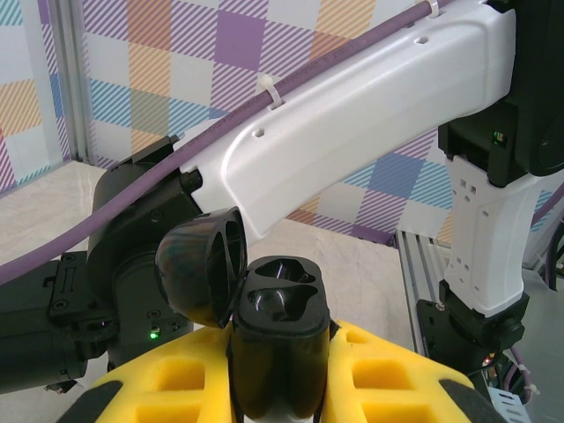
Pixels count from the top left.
> Tell me the distance from the camera to the spot at (x=497, y=46). (in centimetres) Answer in JSON.
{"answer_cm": 17.1}
> What's the range from the camera to the spot at (x=550, y=373) in centimetres? Answer in JSON.
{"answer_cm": 49.3}
> Please tell me the depth of the glossy black clamshell charging case at (x=278, y=308) as seen from the camera. (in centimetres) Answer in JSON.
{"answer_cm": 7.7}
